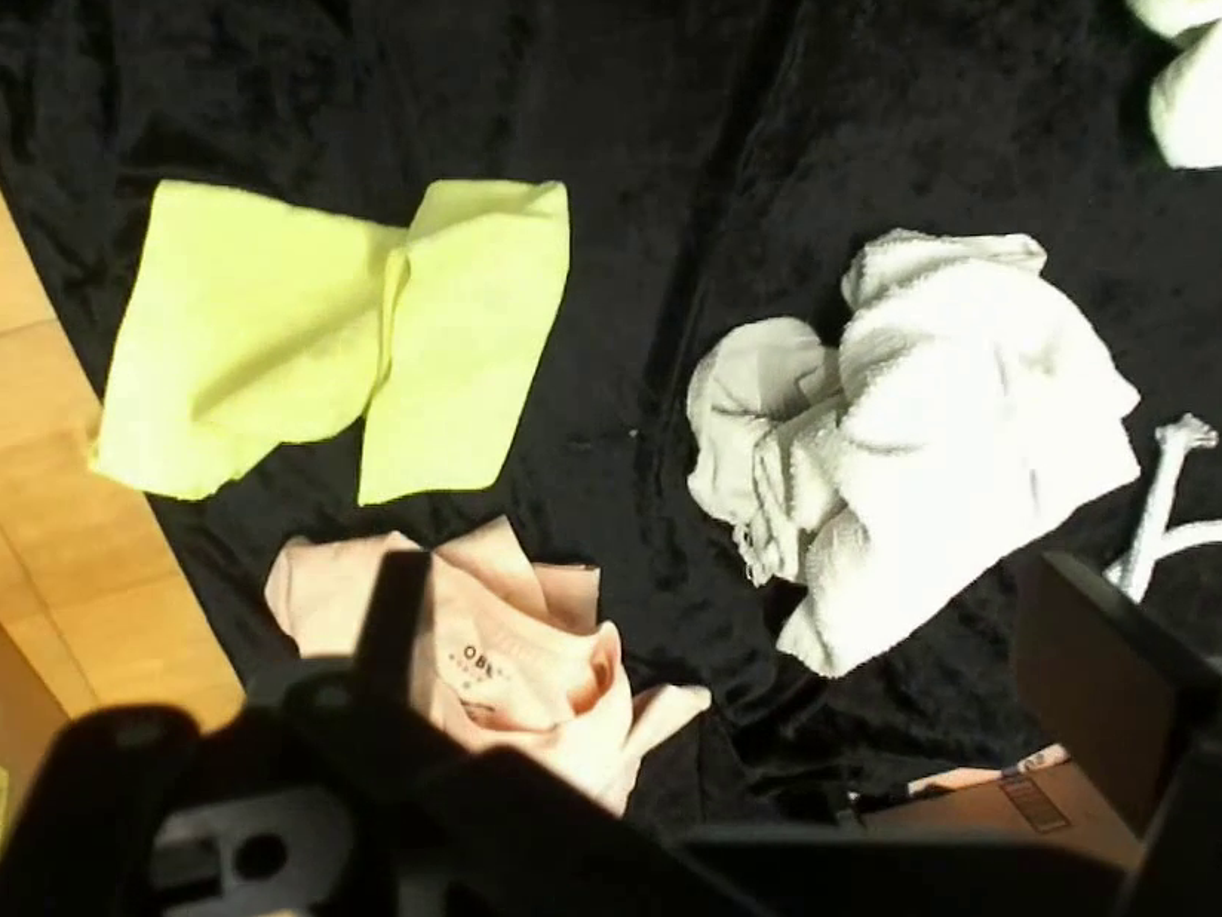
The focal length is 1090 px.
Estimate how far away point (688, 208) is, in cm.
55.1
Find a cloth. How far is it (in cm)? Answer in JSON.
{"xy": [312, 316], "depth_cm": 52.4}
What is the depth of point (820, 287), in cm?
57.9
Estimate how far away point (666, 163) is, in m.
0.54
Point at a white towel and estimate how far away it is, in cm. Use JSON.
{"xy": [911, 445], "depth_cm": 49.3}
